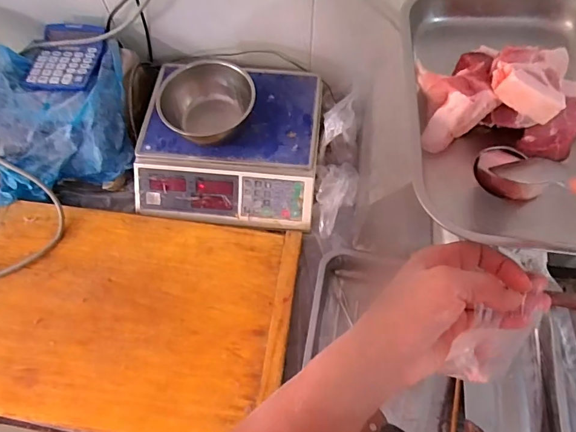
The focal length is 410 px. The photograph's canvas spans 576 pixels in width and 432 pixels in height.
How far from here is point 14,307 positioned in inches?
26.87

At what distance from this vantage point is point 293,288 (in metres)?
0.694

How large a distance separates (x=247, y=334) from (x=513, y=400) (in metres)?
0.419

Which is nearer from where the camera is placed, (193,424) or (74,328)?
(193,424)

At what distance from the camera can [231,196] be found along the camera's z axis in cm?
75.6

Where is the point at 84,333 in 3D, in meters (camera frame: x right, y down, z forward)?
(-0.335, 0.193, 0.665)

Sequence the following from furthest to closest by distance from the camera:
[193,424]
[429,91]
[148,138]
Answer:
[148,138]
[193,424]
[429,91]

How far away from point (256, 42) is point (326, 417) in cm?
72.1

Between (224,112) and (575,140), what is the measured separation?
0.558 metres

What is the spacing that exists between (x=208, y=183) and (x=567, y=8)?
1.853 feet

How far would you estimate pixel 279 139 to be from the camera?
739 millimetres

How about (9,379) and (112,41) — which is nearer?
(9,379)

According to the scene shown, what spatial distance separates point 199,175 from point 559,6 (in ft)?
1.856

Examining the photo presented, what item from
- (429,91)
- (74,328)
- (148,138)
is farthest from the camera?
(148,138)

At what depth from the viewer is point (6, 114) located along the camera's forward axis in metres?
0.740

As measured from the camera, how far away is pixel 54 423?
60.0 cm

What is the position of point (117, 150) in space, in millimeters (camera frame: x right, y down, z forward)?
(-322, -123, 765)

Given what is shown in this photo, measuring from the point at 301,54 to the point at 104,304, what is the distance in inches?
23.55

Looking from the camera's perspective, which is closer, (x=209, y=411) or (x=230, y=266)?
(x=209, y=411)

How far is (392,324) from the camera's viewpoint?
0.292 metres

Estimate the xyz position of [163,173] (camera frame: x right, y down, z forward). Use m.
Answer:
(-0.231, -0.078, 0.750)

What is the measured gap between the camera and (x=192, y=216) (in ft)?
2.491

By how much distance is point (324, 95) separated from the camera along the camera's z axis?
0.848 metres
